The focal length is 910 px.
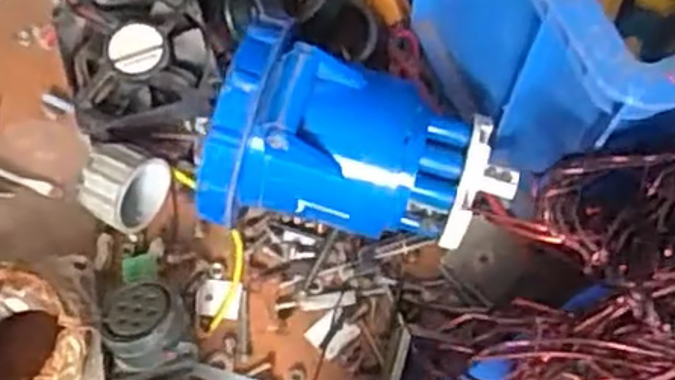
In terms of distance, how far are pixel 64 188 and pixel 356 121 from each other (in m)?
0.181

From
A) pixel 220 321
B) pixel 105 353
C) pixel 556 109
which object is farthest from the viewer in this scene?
pixel 220 321

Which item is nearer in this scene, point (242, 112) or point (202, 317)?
point (242, 112)

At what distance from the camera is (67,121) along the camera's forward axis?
20.54 inches

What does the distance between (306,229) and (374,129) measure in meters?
0.090

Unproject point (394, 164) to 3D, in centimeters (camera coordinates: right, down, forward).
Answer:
(2.7, -1.2, 42.9)

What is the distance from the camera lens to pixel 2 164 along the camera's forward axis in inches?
19.98

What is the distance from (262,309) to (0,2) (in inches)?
9.76

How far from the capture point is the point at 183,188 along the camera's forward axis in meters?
0.503

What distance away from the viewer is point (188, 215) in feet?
1.626

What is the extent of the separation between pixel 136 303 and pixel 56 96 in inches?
5.78

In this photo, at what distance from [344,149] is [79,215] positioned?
0.164m

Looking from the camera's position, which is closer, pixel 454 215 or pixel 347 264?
pixel 454 215

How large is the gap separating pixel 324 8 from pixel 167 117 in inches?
4.21

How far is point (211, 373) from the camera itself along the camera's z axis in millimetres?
469

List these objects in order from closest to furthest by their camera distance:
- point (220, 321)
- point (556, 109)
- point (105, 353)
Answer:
point (556, 109) → point (105, 353) → point (220, 321)

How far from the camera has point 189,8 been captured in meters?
0.514

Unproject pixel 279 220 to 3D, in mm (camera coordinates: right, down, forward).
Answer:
(-31, 16, 494)

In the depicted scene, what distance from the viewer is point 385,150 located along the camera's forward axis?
1.405ft

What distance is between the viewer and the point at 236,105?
0.399m

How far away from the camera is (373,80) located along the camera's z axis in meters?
0.433

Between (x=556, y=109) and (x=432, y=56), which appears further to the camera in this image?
(x=432, y=56)

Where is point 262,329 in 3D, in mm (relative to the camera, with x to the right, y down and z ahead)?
(-39, 72, 474)
